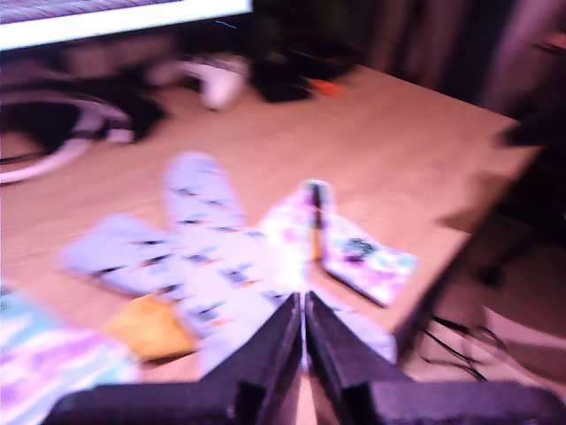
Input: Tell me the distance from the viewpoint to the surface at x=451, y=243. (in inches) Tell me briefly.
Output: Close to 17.3 inches.
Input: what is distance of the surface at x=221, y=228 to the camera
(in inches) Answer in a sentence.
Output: Its depth is about 14.7 inches.
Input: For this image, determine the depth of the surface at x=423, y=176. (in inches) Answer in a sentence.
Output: I'd say 21.3 inches.
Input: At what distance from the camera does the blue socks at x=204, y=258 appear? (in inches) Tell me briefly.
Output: Close to 13.7 inches.
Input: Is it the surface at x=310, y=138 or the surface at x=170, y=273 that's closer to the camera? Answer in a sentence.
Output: The surface at x=170, y=273 sits closer.
